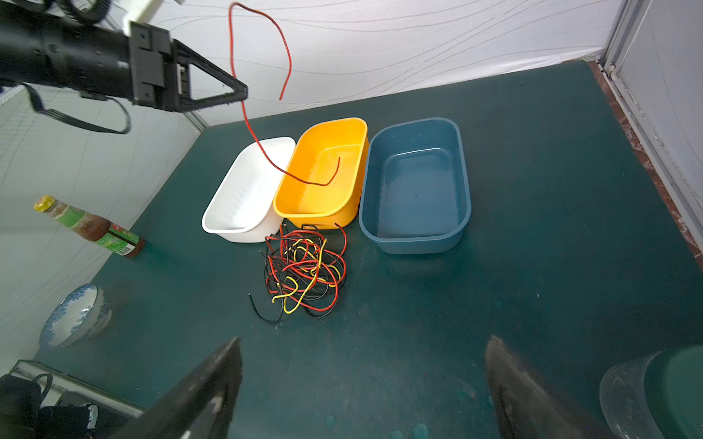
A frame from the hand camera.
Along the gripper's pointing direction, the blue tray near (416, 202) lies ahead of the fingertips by 342 mm.
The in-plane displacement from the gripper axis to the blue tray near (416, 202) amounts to 100 mm to the right and 98 mm down.
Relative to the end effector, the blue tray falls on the right.
